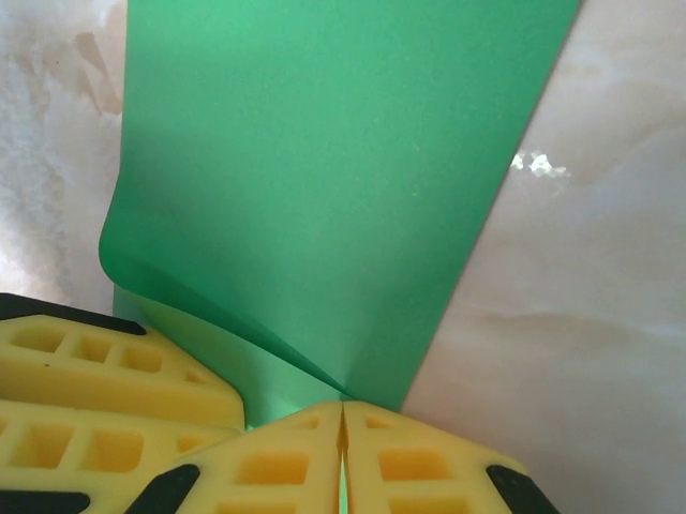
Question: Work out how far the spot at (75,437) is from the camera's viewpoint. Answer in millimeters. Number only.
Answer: 78

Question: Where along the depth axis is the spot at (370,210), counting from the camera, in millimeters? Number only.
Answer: 77

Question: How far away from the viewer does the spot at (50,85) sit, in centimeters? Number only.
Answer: 12.3

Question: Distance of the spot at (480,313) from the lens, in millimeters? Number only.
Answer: 70

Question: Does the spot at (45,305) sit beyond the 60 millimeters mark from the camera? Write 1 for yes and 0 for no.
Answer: 1

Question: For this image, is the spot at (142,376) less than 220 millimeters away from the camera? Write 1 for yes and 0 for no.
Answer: 1

